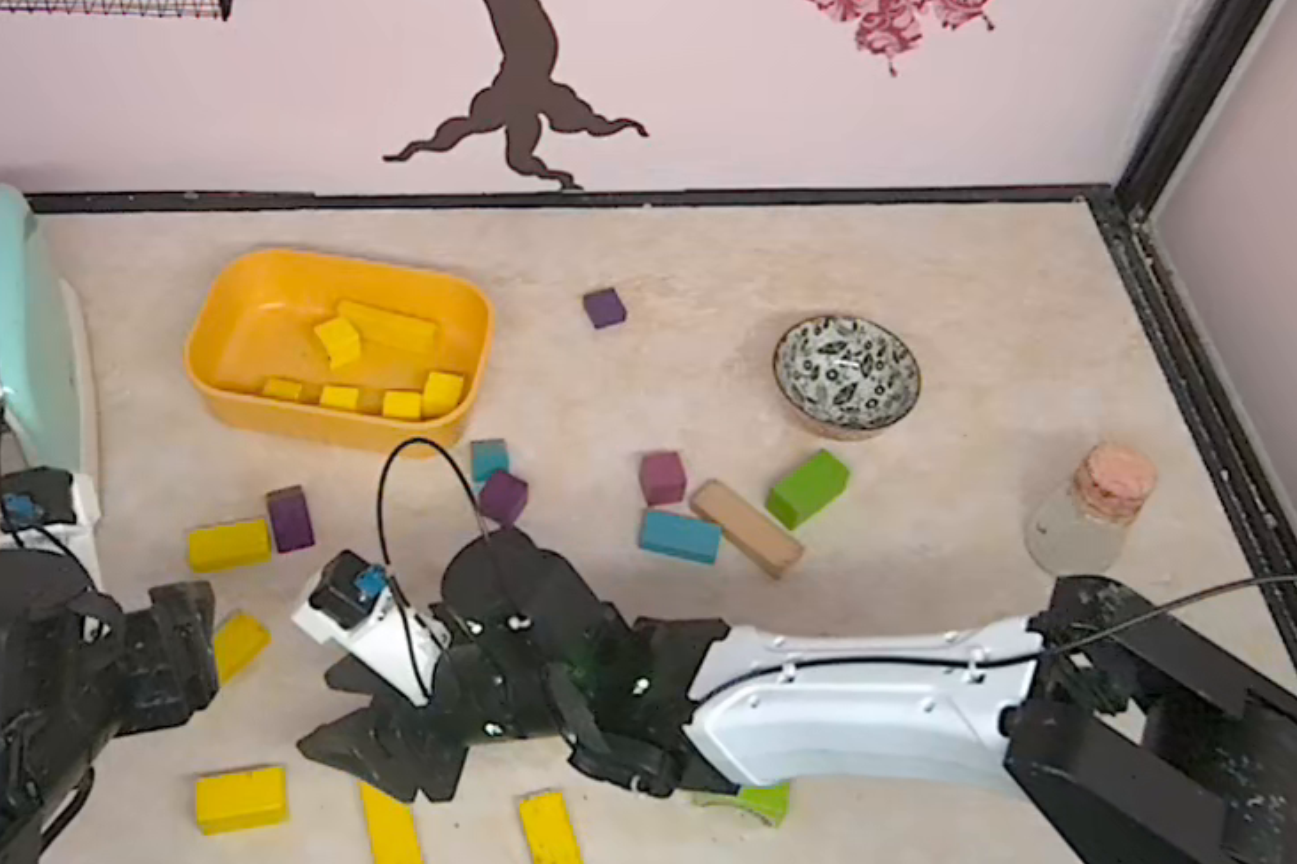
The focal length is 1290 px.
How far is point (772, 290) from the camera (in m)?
1.173
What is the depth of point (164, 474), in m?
1.052
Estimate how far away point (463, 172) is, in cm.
124.9
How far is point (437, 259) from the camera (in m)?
1.204
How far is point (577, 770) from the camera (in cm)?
66.1
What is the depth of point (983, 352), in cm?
113.1
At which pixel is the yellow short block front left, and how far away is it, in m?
(242, 801), 0.855 m
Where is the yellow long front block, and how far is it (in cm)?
(547, 815), 85.9 cm
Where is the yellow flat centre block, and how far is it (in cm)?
(387, 336), 111.6 cm
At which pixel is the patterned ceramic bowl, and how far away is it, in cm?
(838, 373), 108.9 cm
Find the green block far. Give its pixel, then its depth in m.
(817, 486), 1.026 m
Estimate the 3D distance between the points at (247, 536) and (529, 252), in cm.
38.8
